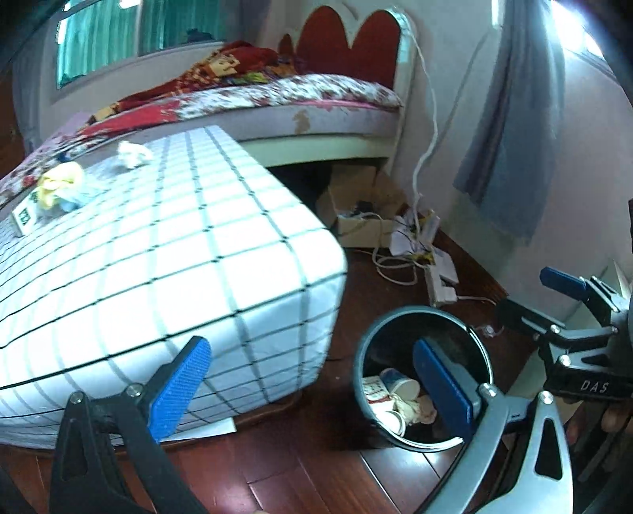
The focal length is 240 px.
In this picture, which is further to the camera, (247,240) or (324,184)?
(324,184)

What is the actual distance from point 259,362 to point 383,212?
0.80 meters

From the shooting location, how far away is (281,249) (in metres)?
0.16

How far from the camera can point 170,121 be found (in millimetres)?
460

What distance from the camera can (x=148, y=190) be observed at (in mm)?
227

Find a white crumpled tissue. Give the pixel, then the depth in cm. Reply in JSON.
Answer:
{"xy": [133, 154], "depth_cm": 27.2}

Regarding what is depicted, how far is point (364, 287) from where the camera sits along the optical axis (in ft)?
2.38

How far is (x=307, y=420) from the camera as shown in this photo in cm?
44.3

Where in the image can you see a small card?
(24,216)

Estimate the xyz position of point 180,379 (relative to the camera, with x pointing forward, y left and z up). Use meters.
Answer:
(0.079, 0.051, -0.044)

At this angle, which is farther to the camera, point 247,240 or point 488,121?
point 488,121

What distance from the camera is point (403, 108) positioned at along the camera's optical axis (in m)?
0.75

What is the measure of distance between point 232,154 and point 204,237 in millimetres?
195

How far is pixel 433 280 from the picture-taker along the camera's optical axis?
68.1cm

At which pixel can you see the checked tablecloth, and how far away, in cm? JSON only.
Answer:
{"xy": [158, 257], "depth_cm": 14.8}

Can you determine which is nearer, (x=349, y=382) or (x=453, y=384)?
(x=453, y=384)

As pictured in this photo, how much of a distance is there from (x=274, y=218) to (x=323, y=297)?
0.230 feet

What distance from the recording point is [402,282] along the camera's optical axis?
0.74 meters

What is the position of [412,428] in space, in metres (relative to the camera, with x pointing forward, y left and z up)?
(0.380, -0.210, -0.322)

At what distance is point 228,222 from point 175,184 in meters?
0.12
